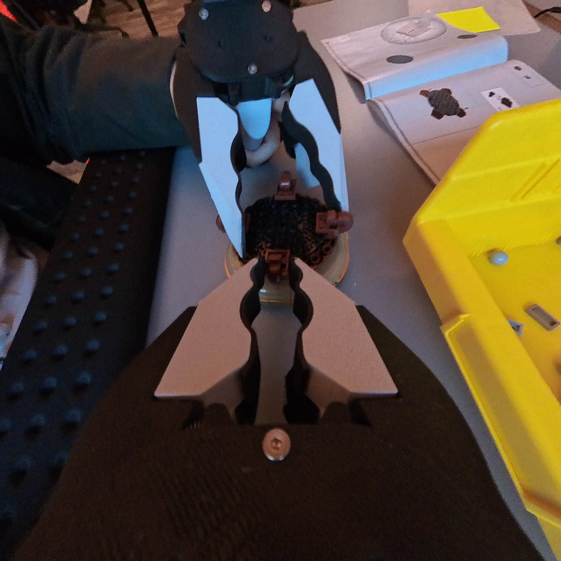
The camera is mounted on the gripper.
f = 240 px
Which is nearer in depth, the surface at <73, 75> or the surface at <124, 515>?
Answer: The surface at <124, 515>
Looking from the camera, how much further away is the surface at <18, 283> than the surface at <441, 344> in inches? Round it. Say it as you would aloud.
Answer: Three inches
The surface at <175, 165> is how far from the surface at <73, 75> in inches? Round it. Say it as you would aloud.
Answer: Five inches
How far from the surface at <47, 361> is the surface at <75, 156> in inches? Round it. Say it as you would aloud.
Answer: Ten inches
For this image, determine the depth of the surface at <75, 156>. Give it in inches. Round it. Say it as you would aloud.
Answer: Eleven inches
